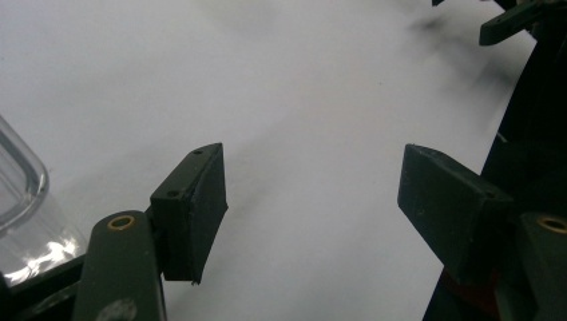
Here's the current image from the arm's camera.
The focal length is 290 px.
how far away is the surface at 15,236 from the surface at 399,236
~19 centimetres.

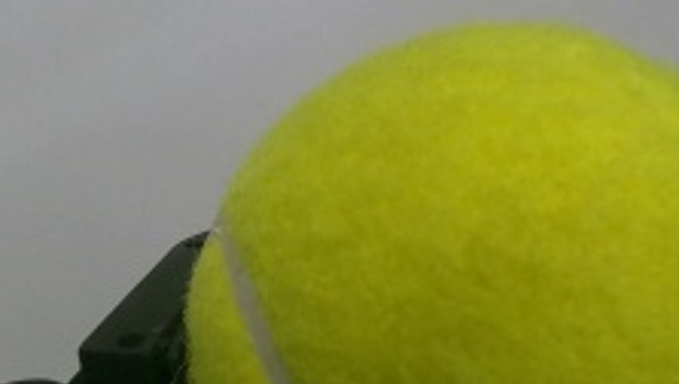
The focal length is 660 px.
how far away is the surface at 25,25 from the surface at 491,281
~26 centimetres.

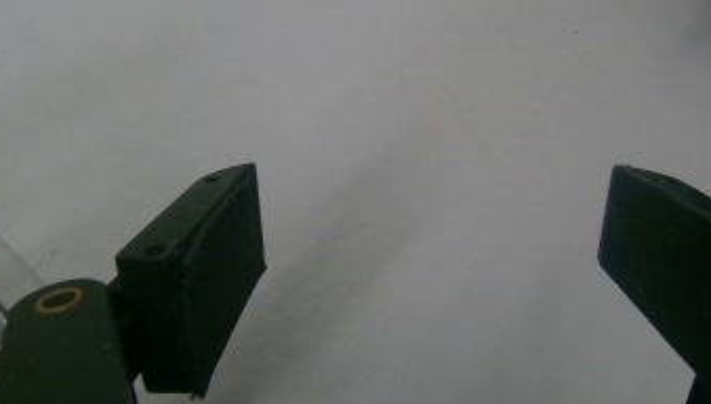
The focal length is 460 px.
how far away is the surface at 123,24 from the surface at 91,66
~2 centimetres.

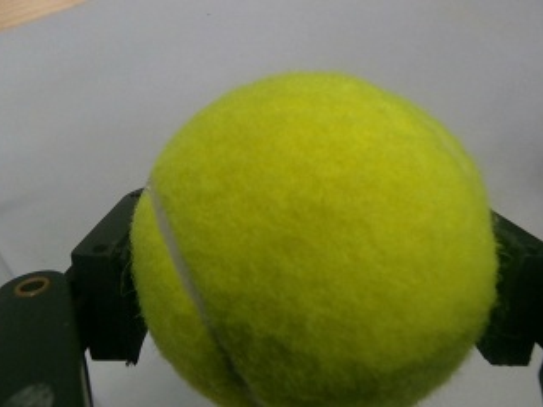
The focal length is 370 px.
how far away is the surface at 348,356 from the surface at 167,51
~27 centimetres.

